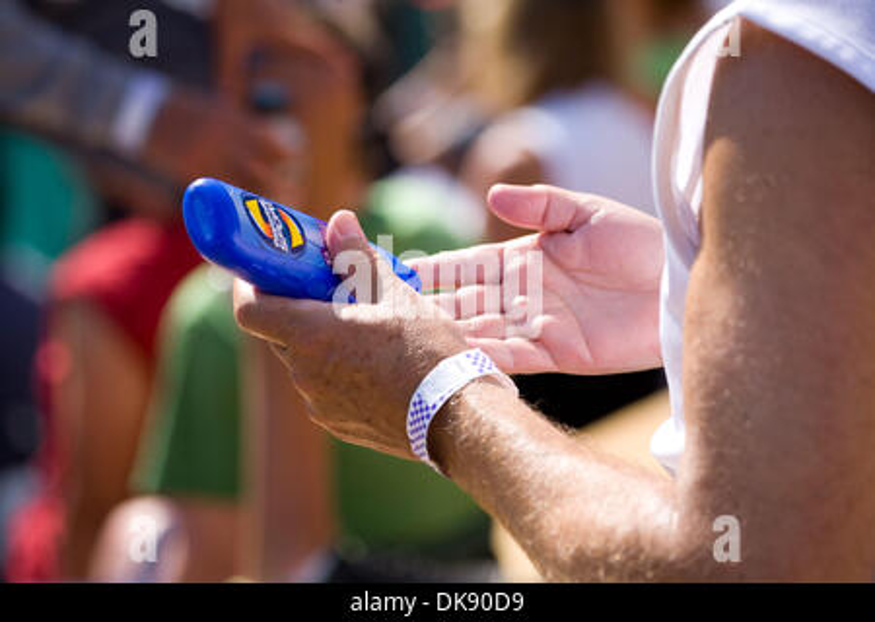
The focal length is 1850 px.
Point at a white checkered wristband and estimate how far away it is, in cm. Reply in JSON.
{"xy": [442, 393], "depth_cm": 111.7}
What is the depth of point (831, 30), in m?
1.016
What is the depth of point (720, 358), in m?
1.025
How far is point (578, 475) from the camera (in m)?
1.079
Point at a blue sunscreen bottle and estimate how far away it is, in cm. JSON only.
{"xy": [267, 241], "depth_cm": 113.3}
